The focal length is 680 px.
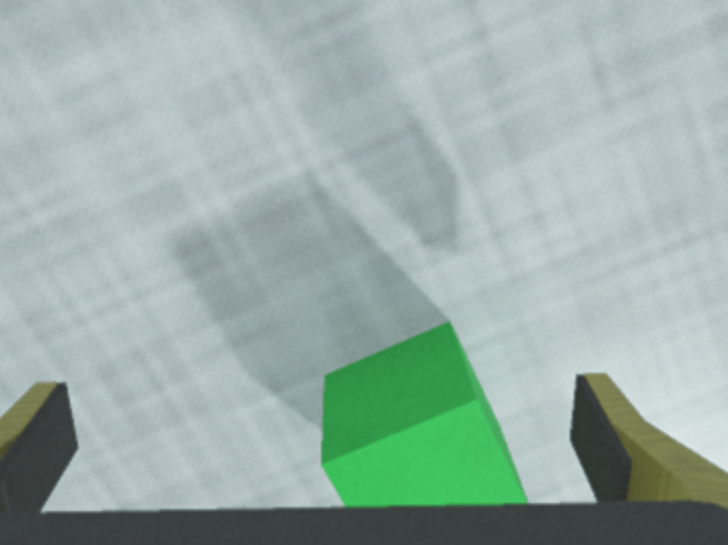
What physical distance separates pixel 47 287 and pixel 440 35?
0.369 ft

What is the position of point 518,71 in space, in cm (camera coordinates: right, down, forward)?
(3.5, -4.6, 15.3)

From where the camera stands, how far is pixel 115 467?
191 mm

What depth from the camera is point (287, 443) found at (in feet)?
0.62

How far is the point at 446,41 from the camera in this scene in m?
0.15

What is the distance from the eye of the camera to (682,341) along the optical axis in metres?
0.18

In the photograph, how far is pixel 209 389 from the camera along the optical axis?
7.19 inches

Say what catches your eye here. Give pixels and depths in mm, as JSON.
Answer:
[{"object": "cube", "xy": [416, 429], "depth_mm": 146}]

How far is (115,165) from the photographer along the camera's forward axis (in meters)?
0.16

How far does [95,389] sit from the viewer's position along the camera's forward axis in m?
0.18

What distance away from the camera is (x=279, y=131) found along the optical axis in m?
0.16

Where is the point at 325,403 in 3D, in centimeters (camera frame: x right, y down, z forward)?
(-0.9, 3.2, 16.9)
